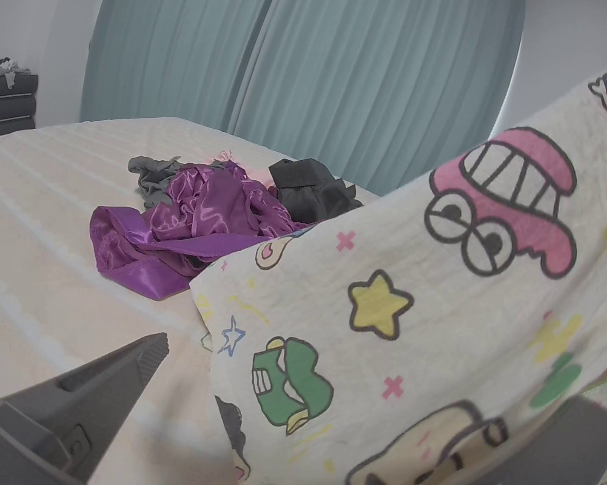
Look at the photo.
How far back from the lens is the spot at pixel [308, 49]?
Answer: 1.094 m
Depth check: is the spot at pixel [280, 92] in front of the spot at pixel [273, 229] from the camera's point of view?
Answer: no
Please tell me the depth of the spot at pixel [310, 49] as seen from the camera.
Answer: 1.090 m
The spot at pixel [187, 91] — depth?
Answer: 1.227 m
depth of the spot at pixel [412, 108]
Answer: 1.256 m
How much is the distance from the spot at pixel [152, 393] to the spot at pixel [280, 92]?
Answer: 1.553 m
